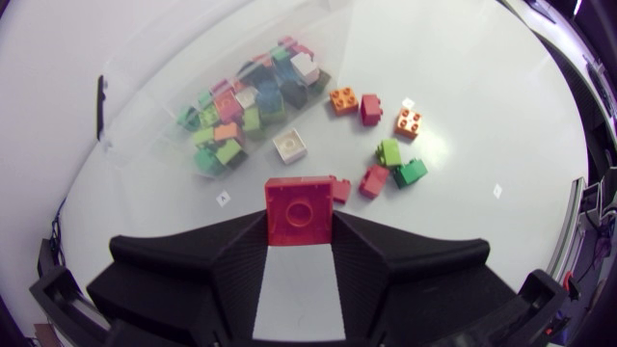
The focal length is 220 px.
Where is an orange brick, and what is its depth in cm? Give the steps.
Location: (343, 99)
Edge pixels: (331, 104), (355, 98)
Span in the image = sqrt((355 - 331)^2 + (104 - 98)^2) = 25 px
Physical span: about 3.3 cm
Distance = focal length * physical span / span in the image = 220 * 3.3 / 25 = 29.0 cm
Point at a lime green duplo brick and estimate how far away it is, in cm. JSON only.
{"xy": [388, 155], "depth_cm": 23.3}
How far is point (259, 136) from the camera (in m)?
0.268
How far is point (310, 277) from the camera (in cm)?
23.0
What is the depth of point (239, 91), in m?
0.176
